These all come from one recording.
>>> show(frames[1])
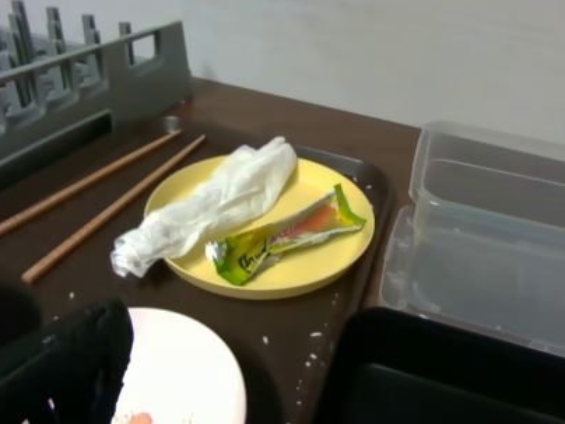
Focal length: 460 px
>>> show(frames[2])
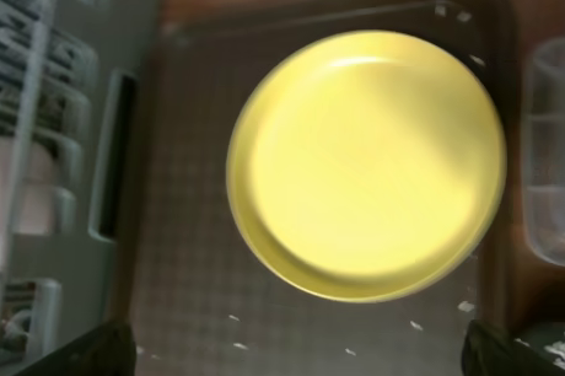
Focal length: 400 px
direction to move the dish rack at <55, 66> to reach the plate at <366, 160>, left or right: right
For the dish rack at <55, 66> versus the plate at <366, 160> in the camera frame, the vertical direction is up.
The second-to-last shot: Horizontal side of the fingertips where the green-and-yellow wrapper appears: left
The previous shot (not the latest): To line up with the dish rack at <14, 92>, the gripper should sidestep left.
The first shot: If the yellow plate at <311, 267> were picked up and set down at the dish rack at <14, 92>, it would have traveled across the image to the left.
